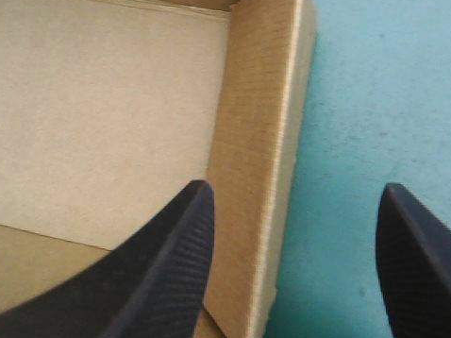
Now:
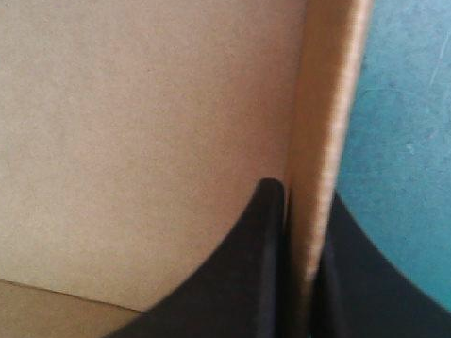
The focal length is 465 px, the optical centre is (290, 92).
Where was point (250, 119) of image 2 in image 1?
[104, 254]
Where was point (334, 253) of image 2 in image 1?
on the gripper
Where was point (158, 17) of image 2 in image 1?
[61, 192]
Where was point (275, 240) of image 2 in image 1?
on the gripper
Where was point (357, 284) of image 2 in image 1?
on the gripper
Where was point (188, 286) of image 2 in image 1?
on the gripper
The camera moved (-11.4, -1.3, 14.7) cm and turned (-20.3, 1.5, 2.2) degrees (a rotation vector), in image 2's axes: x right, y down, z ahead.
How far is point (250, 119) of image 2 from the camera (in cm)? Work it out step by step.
Match in image 1: (104, 254)
Lens distortion: small
With the camera's turn undone = (104, 254) rotated by (20.3, -1.5, -2.2) degrees = (104, 91)
Shift in x = 104 - 250 = -146 px
Pixels from centre = 104 - 290 = -186 px
Depth = (focal length * move right - pixels from centre * move ahead) / shift = (465 * (-11.4) - (-186) * 14.7) / (-146) = (-5301 - (-2734.2)) / (-146) = -2566.8 / (-146) = 17.6 cm
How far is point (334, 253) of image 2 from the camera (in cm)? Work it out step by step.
Match in image 1: it moves with the camera, so can't triangulate
Depth by eye ~ 8.4 cm
